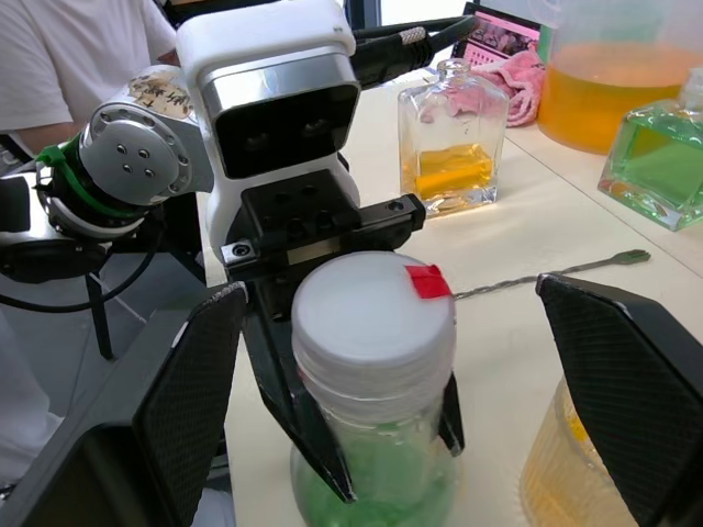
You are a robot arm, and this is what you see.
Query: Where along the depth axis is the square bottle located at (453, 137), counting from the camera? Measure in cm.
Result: 40.3 centimeters
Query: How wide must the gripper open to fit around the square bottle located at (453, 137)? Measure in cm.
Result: 9.8 centimeters
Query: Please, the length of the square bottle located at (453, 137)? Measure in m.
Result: 0.144 meters
